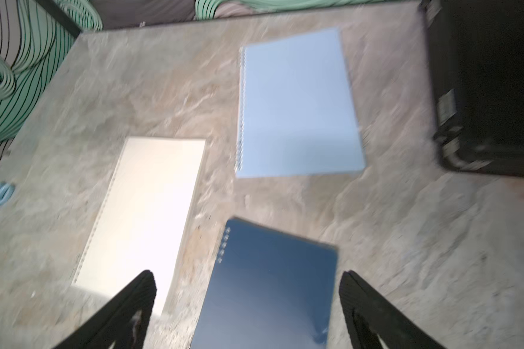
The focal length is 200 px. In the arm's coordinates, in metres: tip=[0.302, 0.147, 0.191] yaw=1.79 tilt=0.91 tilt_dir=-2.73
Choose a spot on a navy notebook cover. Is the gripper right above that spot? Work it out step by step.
Navy notebook cover: at (266, 307)
Where the gripper would land: (278, 271)
Offset right in the image ≈ -0.018 m
Offset up in the image ≈ -0.038 m
Image right, in the arm's axes = (cos(yaw), sin(yaw)) = (cos(1.79), sin(1.79)) = (-0.217, 0.976)
Image up, in the arm's axes = (-sin(yaw), cos(yaw)) = (-0.976, -0.217)
Move = offset right · image right + offset up · image up = -0.018 · (-0.217, 0.976) + (-0.038) · (-0.976, -0.217) = (0.041, -0.009) m
Goal = tip + move = (0.302, 0.147) + (0.041, -0.009) = (0.343, 0.138) m
Distance to move = √(0.041² + (-0.009)²) = 0.042 m
Lined up (within 0.02 m)? 0.042 ≥ 0.02, so no
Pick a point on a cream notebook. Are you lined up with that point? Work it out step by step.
Cream notebook: at (134, 242)
Where the gripper would land: (278, 271)
Offset right in the image ≈ -0.231 m
Offset up in the image ≈ 0.037 m
Image right, in the arm's axes = (cos(yaw), sin(yaw)) = (cos(1.79), sin(1.79)) = (-0.217, 0.976)
Image up, in the arm's axes = (-sin(yaw), cos(yaw)) = (-0.976, -0.217)
Move = offset right · image right + offset up · image up = -0.231 · (-0.217, 0.976) + 0.037 · (-0.976, -0.217) = (0.014, -0.233) m
Goal = tip + move = (0.302, 0.147) + (0.014, -0.233) = (0.316, -0.086) m
Distance to move = √(0.014² + (-0.233)²) = 0.233 m
Lined up (within 0.02 m)? 0.233 ≥ 0.02, so no
